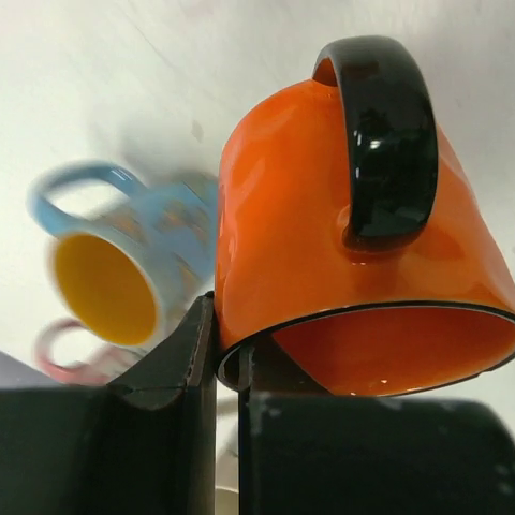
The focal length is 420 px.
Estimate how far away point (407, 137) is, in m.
0.08
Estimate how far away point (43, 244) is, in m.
0.45
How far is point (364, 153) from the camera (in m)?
0.08
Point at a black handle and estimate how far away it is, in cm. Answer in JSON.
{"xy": [374, 74], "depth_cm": 8.5}
